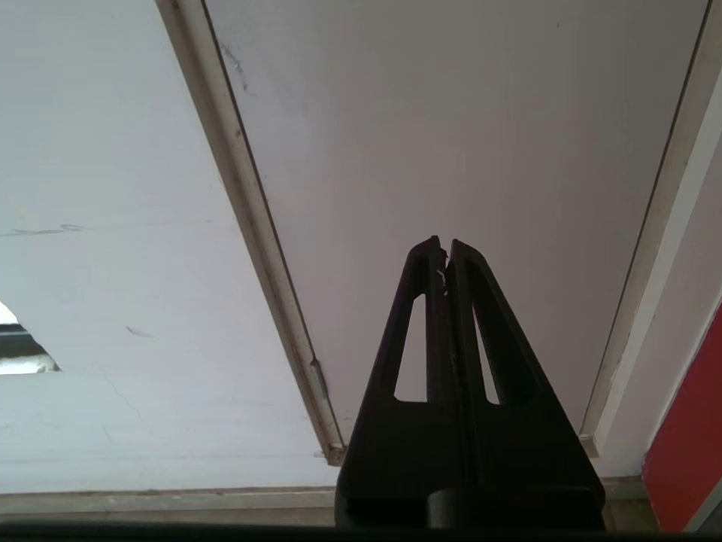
[INFO] closer to camera (the point at (274, 364) vs the point at (254, 130)): the point at (254, 130)
[INFO] far object the point at (214, 479) vs the point at (227, 335): the point at (214, 479)
[INFO] viewer distance to the point at (434, 195): 626mm
[INFO] farthest of the point at (597, 44) and the point at (246, 443): the point at (246, 443)
[INFO] distance between the point at (214, 479) and the point at (434, 195): 879mm
[INFO] line length the point at (274, 364) to the point at (254, 130): 407mm
